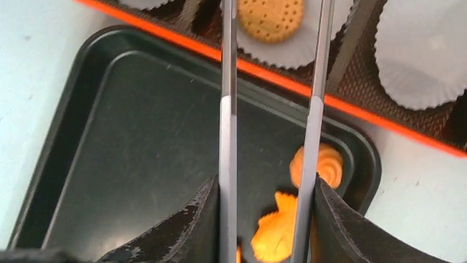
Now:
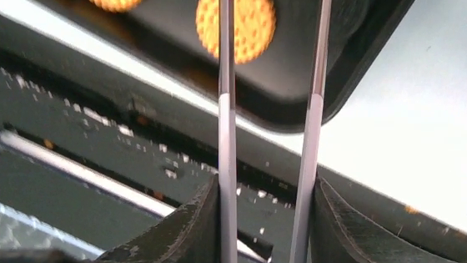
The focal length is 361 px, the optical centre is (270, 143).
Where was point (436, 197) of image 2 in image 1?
out of view
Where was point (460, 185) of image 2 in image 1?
out of view
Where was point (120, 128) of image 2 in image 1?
out of view
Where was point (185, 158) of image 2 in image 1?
out of view
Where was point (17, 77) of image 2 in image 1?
out of view
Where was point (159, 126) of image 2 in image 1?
out of view
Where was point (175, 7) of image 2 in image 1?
out of view
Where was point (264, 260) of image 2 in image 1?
out of view
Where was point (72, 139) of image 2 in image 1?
out of view
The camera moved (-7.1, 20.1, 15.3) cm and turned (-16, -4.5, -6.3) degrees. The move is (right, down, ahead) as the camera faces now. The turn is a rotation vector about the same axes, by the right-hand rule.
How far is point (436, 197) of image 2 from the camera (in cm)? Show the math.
Match in image 1: out of view, so can't triangulate
Depth ~ 25.5 cm
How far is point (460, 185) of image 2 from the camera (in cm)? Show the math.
Match in image 1: out of view, so can't triangulate
Depth ~ 24.9 cm
